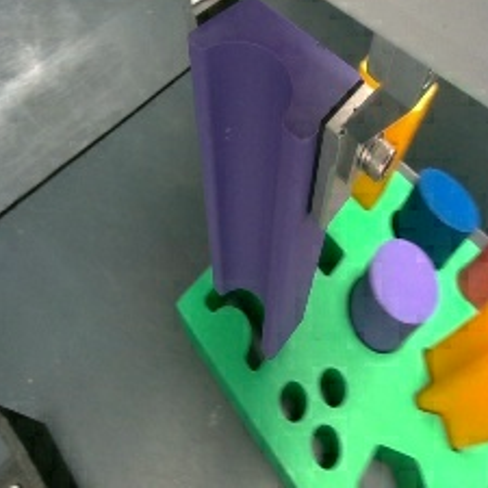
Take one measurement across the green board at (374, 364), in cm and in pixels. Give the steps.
True span ~ 19.8 cm
Endpoints: (250, 429), (470, 316)
Span in the image = sqrt((470 - 250)**2 + (429 - 316)**2) = 247 px
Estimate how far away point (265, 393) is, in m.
0.252
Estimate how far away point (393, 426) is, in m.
0.248
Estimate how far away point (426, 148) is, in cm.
39.6
